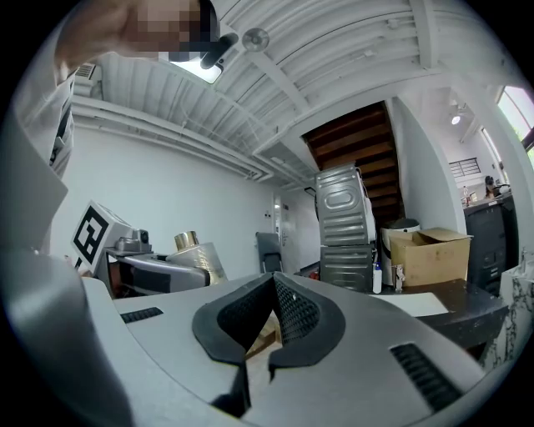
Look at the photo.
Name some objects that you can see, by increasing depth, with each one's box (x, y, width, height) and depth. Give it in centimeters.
- gold-topped plastic-wrapped roll: [174, 231, 25, 20]; 14.1 cm
- white bottle: [373, 263, 9, 31]; 59.7 cm
- gray chair: [256, 232, 27, 41]; 234.5 cm

